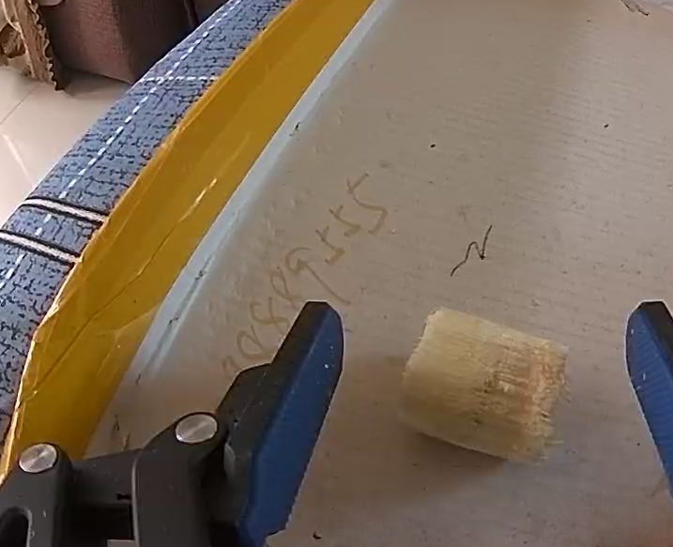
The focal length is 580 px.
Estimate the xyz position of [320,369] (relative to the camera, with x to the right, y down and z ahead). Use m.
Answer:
(-0.003, 0.018, 0.110)

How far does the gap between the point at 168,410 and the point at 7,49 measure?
66.08 inches

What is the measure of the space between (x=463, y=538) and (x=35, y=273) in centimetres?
13.8

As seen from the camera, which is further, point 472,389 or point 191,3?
point 191,3

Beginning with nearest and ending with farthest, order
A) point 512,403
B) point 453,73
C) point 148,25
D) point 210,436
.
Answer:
point 210,436 < point 512,403 < point 453,73 < point 148,25

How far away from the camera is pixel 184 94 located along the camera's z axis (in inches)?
7.91

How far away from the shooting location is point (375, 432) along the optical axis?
138 mm

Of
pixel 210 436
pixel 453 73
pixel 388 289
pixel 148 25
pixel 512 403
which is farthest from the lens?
pixel 148 25

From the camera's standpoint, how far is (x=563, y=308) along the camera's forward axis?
150 mm

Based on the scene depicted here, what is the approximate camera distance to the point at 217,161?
0.155 metres

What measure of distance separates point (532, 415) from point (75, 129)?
4.694ft

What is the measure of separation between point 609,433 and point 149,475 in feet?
0.355

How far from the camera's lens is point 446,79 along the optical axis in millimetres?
202

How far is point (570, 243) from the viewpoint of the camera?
6.34 inches

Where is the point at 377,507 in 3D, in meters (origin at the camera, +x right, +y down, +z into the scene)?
(0.007, 0.055, 0.128)

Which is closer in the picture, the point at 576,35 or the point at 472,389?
the point at 472,389

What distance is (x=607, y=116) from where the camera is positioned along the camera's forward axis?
187 millimetres

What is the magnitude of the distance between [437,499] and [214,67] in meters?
0.169

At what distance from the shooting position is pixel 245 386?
9.8 centimetres

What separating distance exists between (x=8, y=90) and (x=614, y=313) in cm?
170.5

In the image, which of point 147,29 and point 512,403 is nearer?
point 512,403

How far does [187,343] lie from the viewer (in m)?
0.153

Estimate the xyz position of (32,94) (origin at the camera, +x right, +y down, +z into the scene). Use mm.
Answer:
(-868, -429, 1387)
